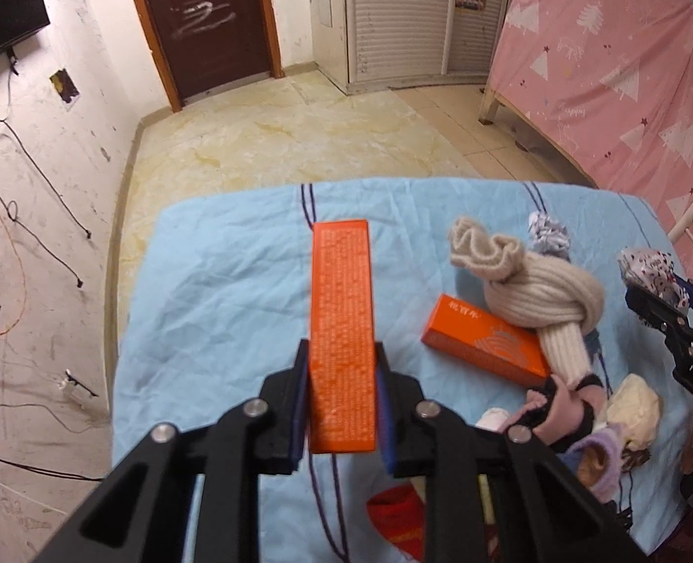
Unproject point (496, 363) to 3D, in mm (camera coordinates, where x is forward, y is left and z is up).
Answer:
(153, -85, -46)

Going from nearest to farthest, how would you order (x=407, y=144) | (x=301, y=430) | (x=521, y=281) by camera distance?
(x=301, y=430), (x=521, y=281), (x=407, y=144)

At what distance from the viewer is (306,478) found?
0.135 meters

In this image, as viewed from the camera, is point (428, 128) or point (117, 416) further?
point (428, 128)

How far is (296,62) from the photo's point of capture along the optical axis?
1891 millimetres

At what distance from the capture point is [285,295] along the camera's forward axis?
0.621 feet

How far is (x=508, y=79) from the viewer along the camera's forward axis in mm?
1200

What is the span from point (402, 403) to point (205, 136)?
1.940m

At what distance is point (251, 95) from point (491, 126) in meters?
1.628

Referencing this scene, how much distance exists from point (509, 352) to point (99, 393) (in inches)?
44.29

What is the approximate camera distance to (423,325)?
180 mm

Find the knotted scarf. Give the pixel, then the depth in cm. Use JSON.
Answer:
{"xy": [532, 290], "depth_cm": 13.7}

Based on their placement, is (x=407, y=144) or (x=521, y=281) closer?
(x=521, y=281)

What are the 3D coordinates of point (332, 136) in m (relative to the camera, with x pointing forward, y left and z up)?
(1.477, 0.073, 0.767)

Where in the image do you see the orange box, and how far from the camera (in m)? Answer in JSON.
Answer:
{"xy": [342, 334], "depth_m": 0.107}

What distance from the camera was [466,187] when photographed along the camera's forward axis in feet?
0.772

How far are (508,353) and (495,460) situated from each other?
98mm

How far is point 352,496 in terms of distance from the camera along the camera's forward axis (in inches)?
5.14

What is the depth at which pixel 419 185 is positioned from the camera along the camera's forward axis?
23.5cm
